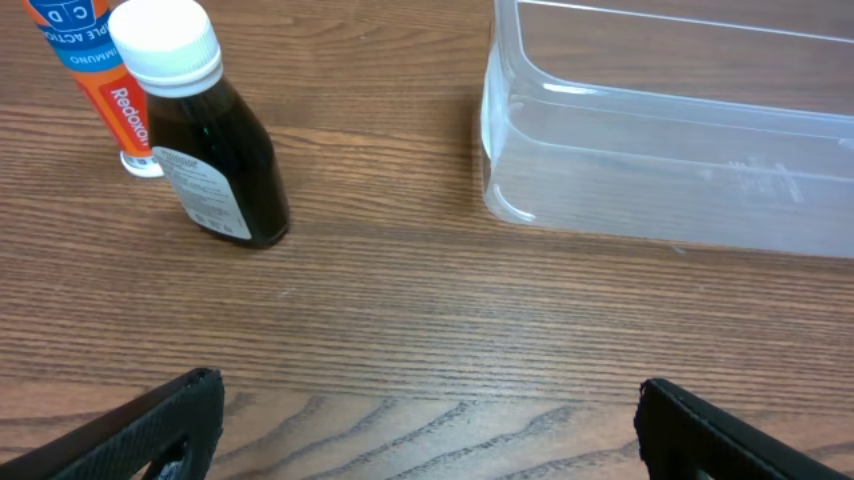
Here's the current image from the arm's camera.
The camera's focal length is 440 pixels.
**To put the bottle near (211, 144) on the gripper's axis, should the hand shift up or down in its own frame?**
Move up.

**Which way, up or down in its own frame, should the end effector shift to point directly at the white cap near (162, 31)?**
Shift up.

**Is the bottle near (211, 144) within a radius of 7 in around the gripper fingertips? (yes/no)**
Yes

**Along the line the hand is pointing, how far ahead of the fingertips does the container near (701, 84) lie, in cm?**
Roughly 29.2 cm ahead of the tips.

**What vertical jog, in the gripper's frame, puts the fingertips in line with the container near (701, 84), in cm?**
Shift 3.4 cm up.

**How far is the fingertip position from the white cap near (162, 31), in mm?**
Approximately 138 mm.

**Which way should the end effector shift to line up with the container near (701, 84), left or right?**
Right!

